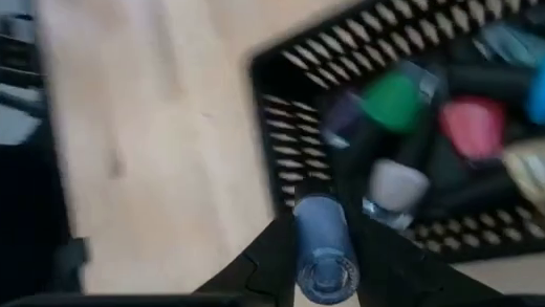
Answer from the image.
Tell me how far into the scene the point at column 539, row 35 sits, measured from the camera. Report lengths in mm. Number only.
144

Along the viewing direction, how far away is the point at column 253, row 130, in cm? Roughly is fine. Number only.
23

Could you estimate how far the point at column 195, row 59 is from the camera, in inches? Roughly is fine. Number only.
11

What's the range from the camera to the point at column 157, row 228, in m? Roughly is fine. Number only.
0.28

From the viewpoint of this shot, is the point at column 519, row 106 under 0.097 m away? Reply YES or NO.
NO

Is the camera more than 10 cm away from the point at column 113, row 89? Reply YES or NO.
YES

